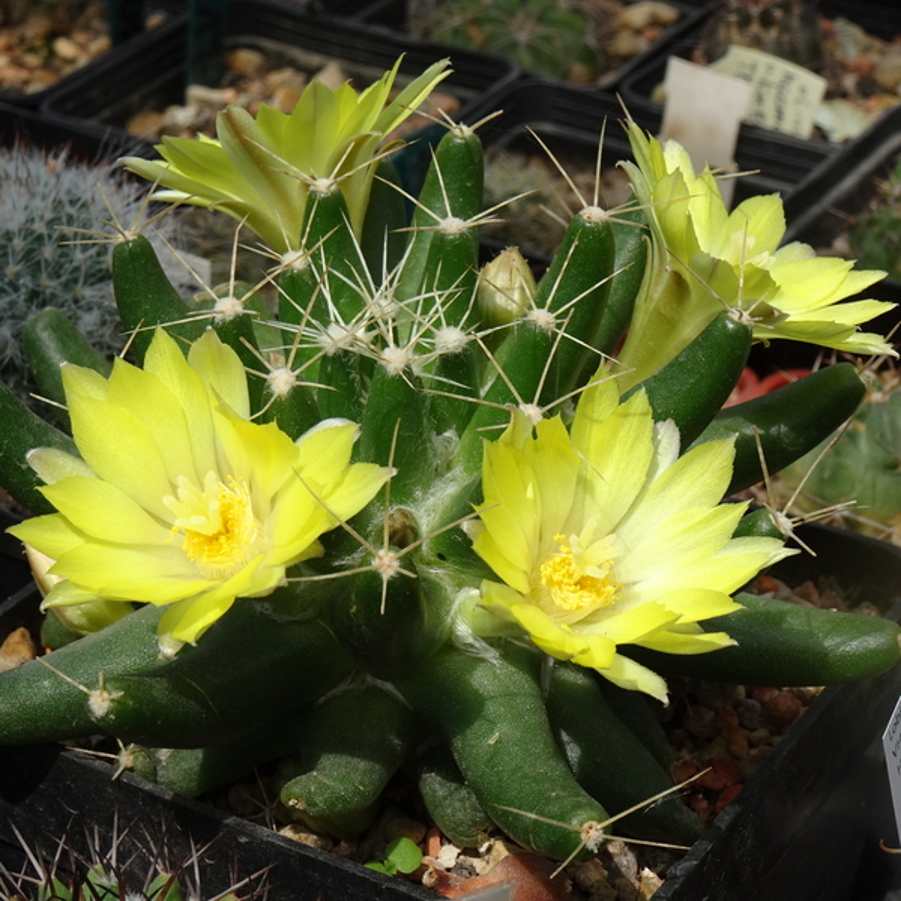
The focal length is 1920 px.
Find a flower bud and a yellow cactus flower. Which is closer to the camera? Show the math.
Flower bud: pixel (505, 289), depth: about 31.4 cm
Yellow cactus flower: pixel (185, 488), depth: about 26.9 cm
Comparison: 26.9 < 31.4
Closer: yellow cactus flower
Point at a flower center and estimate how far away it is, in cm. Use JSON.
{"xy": [216, 524], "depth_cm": 26.5}
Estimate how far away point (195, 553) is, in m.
0.265
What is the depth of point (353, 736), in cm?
28.3
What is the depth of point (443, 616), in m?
0.278
